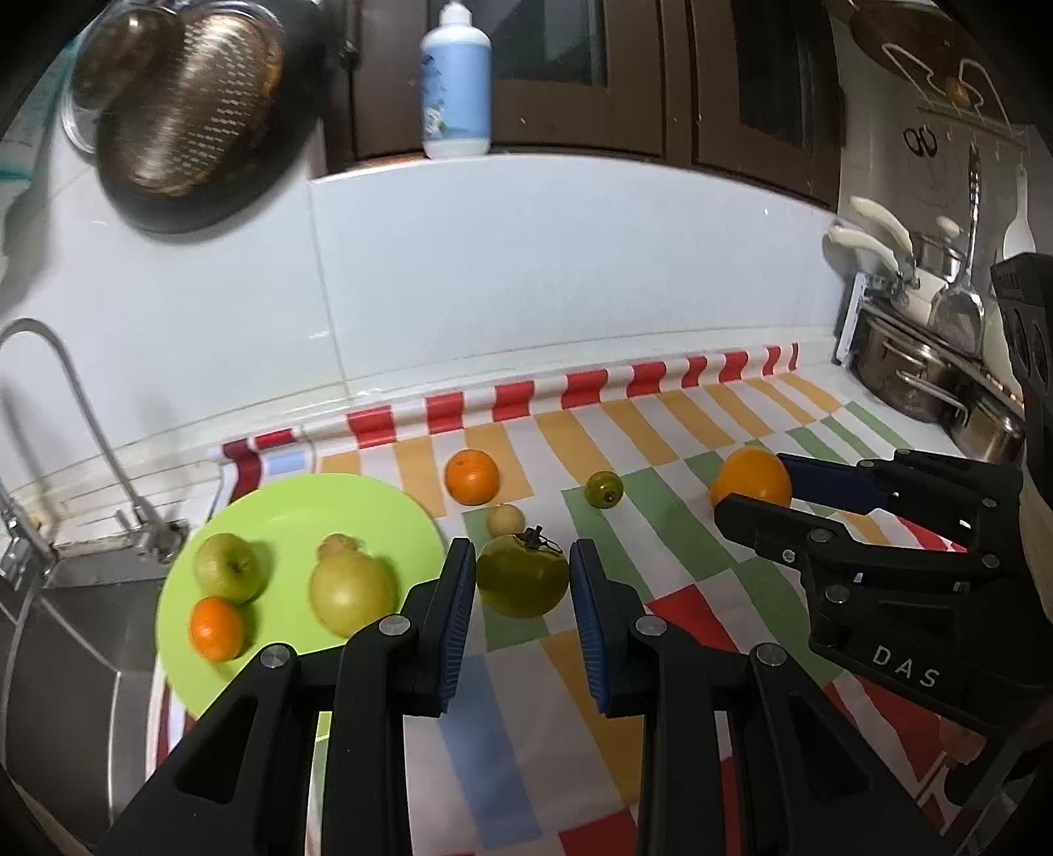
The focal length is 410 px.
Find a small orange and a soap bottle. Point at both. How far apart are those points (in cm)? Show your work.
Small orange: at (473, 479), depth ≈ 28.8 cm
Soap bottle: at (466, 126), depth ≈ 25.3 cm
Gap in the image plane ≈ 28.7 cm
Depth gap = 28.8 - 25.3 = 3.5 cm
Distance = √(gap in the image plane² + depth gap²) = √(28.7² + 3.5²) = 28.9 cm
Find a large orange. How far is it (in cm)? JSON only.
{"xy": [751, 471], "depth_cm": 14.0}
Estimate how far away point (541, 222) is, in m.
0.314
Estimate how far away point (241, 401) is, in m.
0.318
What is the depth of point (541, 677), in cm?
19.3
